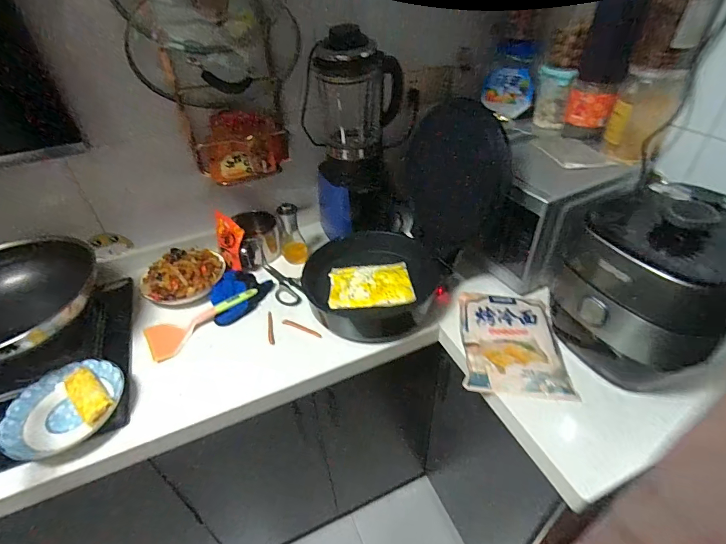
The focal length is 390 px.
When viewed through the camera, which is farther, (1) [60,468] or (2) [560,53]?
(2) [560,53]

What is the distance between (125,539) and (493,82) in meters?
1.721

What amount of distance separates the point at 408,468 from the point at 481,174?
3.575ft

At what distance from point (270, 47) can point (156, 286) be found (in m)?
0.600

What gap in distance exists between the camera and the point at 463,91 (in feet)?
3.558

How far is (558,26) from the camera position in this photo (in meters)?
0.899

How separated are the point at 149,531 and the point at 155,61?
1.327 m

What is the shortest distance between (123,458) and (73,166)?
65.8cm

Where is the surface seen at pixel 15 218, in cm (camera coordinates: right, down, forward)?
(-80.7, -12.5, 90.2)

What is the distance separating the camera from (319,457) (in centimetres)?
140.2

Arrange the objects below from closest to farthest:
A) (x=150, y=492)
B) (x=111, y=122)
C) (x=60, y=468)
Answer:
(x=60, y=468) < (x=111, y=122) < (x=150, y=492)

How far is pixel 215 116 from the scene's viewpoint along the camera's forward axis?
2.938 feet

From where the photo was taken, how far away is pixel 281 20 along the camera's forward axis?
32.29 inches

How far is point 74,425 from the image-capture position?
713 millimetres

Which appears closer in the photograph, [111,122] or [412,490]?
[111,122]

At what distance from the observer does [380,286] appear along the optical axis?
0.881 metres

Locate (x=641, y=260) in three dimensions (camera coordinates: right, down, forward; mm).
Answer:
(453, -19, 631)

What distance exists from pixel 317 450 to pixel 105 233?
0.986 metres

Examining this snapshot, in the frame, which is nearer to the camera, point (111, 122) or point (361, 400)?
point (111, 122)

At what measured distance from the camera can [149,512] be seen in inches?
47.06

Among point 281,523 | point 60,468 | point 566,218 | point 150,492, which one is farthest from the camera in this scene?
point 281,523

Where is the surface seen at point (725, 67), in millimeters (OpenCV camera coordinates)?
(677, -382, 725)

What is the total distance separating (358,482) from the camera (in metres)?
1.409
